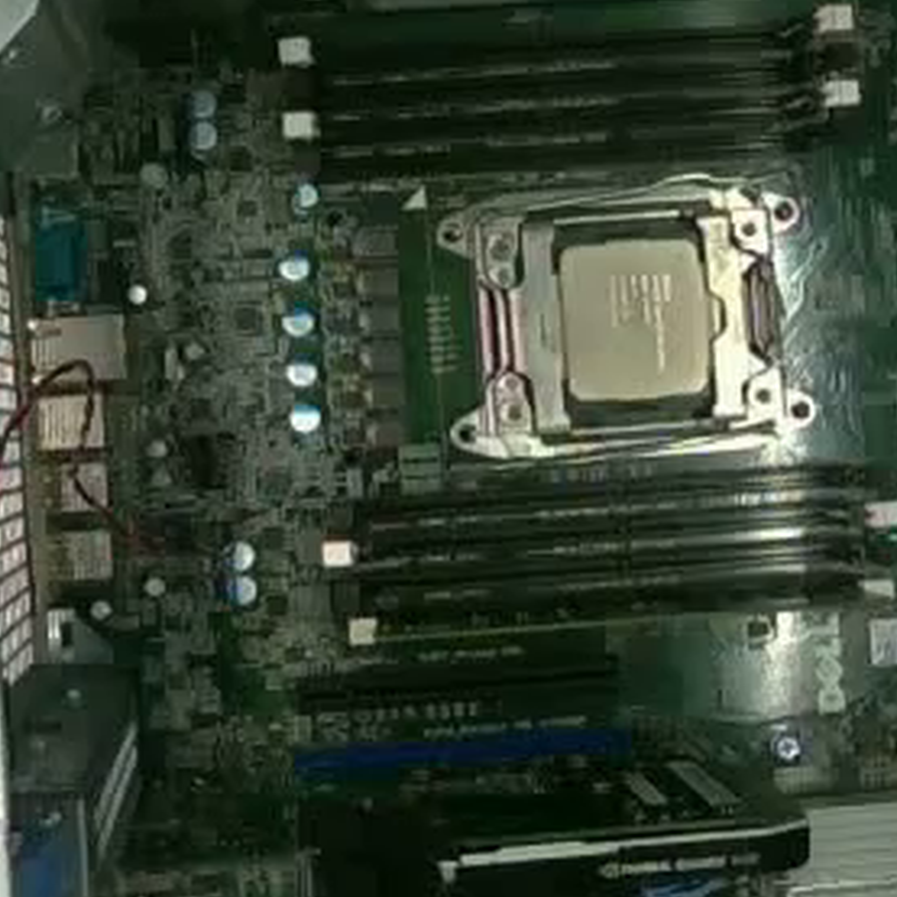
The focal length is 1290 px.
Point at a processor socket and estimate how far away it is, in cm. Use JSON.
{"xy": [629, 312], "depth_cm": 35.2}
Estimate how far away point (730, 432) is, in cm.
35.6
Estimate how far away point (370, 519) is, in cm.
35.3
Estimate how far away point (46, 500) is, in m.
0.337
